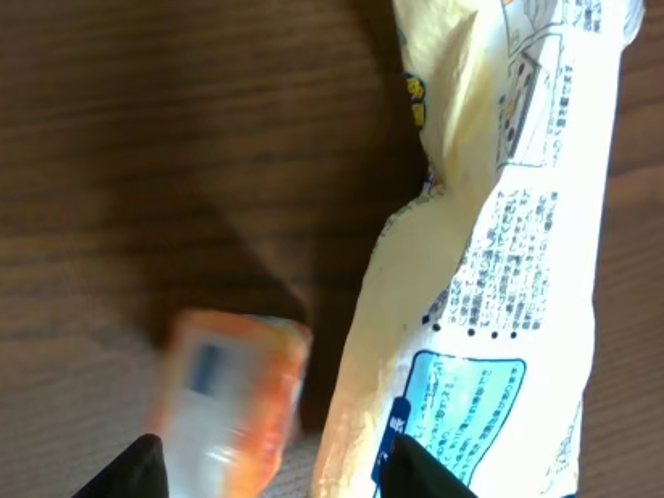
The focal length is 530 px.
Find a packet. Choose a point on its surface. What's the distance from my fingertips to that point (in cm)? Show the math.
Where the fingertips would meet: at (264, 465), depth ≈ 9.5 cm
Packet: at (236, 356), depth ≈ 15.8 cm
Forward = object depth - fingertip depth = 15.8 - 9.5 = 6.3 cm
Right of the fingertips ≈ -0.9 cm
Down from the fingertips ≈ -1.1 cm
Straight-line distance = √(forward² + right² + down²) = √(6.3² + (-0.9)² + (-1.1)²) = 6.5 cm
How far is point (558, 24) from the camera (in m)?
0.117
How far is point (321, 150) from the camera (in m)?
0.203
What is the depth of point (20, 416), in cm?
18.4
